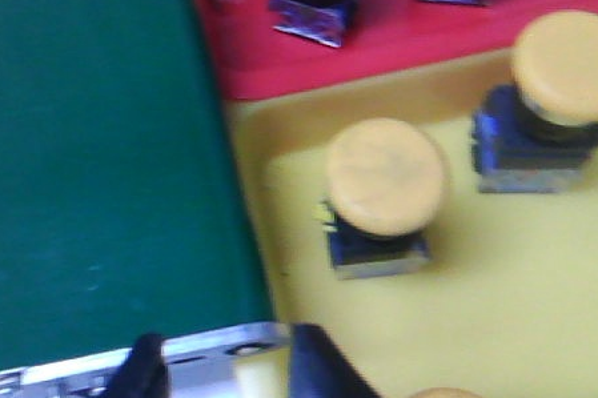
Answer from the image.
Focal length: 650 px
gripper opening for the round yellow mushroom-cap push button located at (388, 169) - 35 mm
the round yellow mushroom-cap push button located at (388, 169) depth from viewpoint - 201 mm
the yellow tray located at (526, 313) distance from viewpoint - 255 mm
